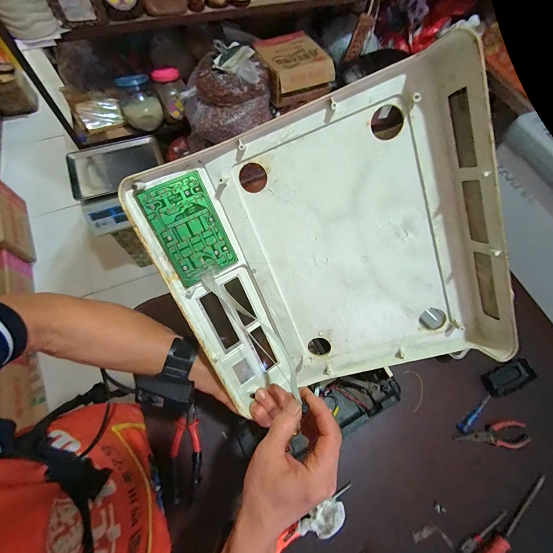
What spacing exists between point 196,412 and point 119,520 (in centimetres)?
21.5

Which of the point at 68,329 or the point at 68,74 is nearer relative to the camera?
the point at 68,329

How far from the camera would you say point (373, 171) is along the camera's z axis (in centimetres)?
31.0

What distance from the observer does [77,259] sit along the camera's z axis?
151.6cm

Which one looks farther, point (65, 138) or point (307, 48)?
point (65, 138)

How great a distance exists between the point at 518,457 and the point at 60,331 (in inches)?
33.81

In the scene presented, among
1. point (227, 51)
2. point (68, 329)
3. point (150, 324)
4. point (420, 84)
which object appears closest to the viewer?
point (420, 84)

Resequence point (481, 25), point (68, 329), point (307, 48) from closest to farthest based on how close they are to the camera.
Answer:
point (68, 329)
point (307, 48)
point (481, 25)

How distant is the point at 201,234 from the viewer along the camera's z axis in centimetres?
32.3

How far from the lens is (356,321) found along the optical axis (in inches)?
14.87

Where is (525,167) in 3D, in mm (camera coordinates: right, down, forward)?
(900, -393, 1024)

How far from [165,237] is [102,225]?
0.93 m

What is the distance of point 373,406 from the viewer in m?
0.56

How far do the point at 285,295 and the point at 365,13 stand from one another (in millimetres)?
1284

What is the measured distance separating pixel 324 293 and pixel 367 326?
2.92 inches

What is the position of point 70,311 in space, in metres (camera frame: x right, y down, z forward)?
(-0.246, 0.042, 0.338)

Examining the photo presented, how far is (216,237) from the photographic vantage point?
13.06 inches

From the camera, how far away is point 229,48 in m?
0.94

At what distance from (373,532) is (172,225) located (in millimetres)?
647

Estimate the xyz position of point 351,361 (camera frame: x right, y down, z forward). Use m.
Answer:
(0.105, 0.119, 0.398)

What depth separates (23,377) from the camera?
1.15 m

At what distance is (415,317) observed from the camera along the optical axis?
361 mm

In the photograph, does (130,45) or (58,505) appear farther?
(130,45)
